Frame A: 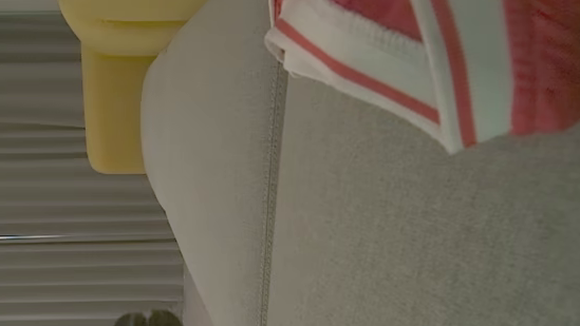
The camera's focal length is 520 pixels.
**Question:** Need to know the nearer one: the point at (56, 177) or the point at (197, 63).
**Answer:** point at (197, 63)

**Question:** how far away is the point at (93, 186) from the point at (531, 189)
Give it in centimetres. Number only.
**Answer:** 365.9

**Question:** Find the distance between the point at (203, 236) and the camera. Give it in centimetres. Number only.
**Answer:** 80.0

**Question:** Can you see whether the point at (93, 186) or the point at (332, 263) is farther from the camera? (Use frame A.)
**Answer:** point at (93, 186)

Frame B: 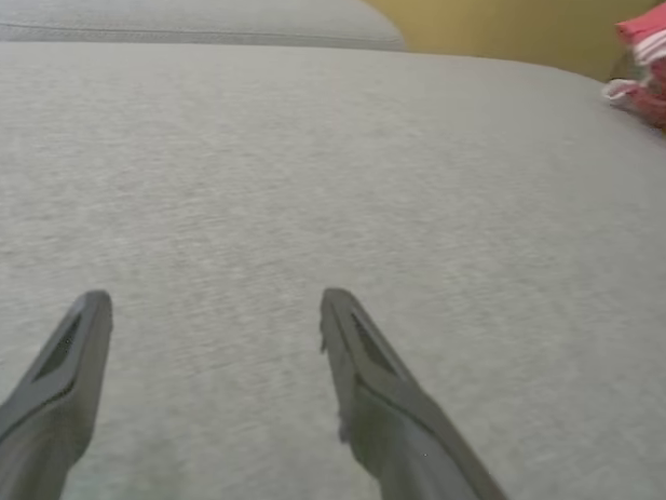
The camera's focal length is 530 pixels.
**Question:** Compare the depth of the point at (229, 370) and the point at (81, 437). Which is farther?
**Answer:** point at (229, 370)

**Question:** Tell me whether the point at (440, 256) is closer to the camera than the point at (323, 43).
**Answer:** yes

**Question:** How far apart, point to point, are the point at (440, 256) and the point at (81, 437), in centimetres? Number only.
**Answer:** 14.5

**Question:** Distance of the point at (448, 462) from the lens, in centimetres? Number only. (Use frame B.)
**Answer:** 7.3

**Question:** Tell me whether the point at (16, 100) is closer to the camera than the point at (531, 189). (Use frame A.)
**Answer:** no

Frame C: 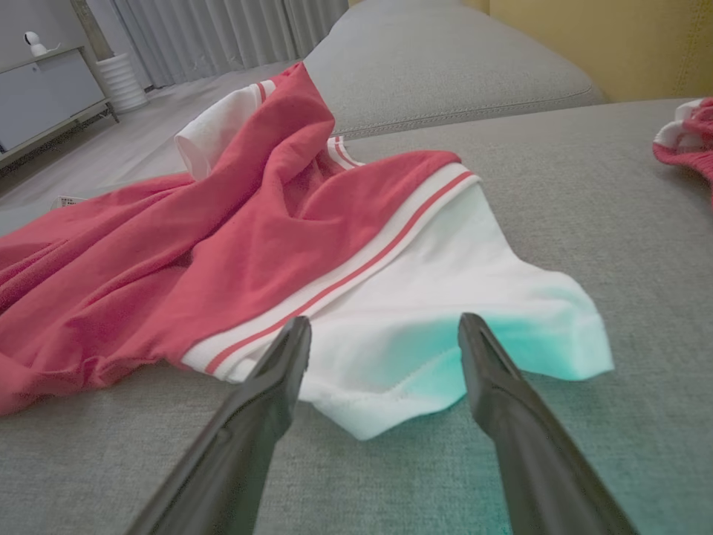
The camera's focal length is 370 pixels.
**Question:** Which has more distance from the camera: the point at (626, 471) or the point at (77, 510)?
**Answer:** point at (77, 510)

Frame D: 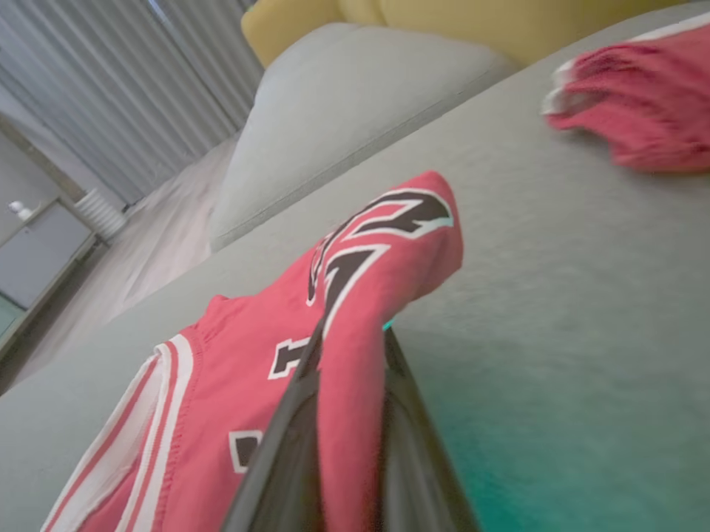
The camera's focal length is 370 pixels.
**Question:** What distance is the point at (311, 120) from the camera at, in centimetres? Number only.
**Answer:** 64.5

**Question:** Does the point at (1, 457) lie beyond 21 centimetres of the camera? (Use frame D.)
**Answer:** yes

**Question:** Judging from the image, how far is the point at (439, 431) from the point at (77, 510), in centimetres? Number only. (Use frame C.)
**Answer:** 13.0

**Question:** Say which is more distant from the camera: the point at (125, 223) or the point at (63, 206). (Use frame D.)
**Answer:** point at (125, 223)

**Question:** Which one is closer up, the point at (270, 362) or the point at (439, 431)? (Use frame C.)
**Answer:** point at (270, 362)

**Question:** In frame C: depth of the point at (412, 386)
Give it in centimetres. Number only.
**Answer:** 12.4

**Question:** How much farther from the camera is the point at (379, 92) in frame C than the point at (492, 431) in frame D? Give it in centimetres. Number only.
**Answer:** 43.1

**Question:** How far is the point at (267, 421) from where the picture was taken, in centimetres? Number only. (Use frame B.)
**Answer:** 12.1

